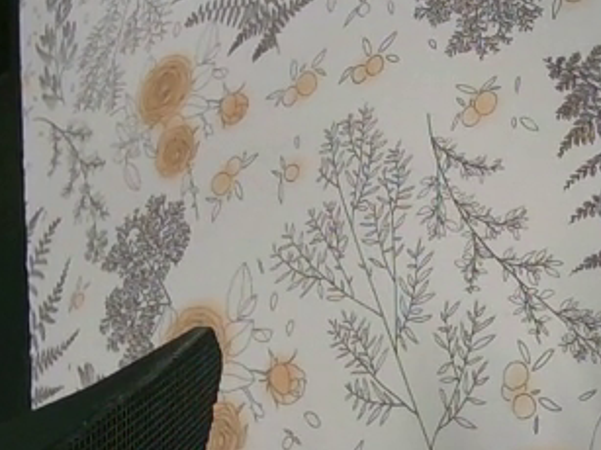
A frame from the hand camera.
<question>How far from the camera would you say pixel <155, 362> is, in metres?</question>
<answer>Looks like 0.13 metres.</answer>
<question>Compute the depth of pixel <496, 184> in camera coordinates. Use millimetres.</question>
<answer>Close to 274 millimetres.</answer>
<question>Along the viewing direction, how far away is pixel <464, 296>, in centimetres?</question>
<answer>Pixel <464, 296> sits about 27 centimetres away.</answer>
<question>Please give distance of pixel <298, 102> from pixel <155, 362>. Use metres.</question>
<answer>Best guess: 0.24 metres.</answer>
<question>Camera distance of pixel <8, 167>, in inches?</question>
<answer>19 inches, roughly.</answer>
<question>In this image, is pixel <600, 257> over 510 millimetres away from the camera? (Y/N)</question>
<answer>N</answer>
